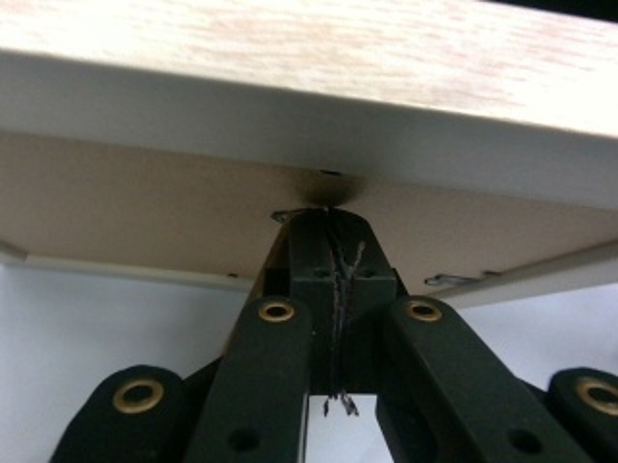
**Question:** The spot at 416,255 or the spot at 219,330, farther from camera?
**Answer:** Measured from the camera, the farther of the spot at 416,255 and the spot at 219,330 is the spot at 219,330.

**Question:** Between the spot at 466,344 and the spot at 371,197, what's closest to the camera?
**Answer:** Checking the spot at 466,344 against the spot at 371,197, the one with less depth is the spot at 466,344.

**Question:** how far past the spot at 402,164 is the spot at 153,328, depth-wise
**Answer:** Depth-wise, the spot at 153,328 exceeds the spot at 402,164 by 14.7 cm.

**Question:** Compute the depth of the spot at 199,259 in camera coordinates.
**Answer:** The spot at 199,259 is at a depth of 21.0 cm.

